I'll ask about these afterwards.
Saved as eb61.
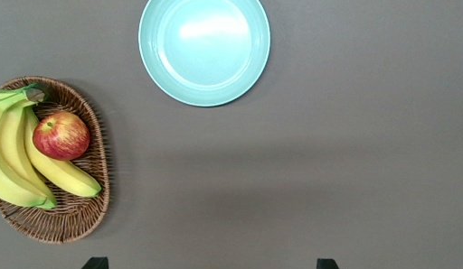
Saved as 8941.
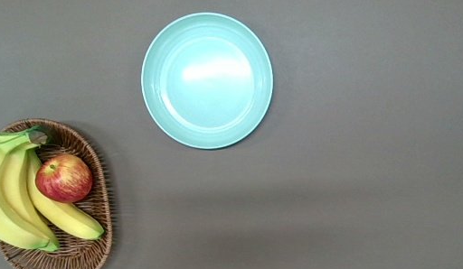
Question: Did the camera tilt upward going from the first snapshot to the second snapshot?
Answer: yes

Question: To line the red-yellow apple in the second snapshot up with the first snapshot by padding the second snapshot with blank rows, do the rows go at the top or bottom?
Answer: bottom

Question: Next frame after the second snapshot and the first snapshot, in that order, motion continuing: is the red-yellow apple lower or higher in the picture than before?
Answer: higher

